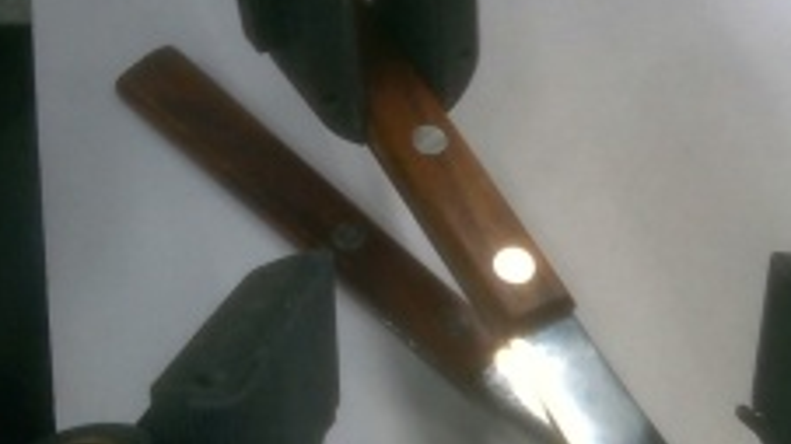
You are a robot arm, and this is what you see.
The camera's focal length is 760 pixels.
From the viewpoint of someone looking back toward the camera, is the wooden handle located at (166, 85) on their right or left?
Right
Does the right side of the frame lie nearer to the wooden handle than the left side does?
No
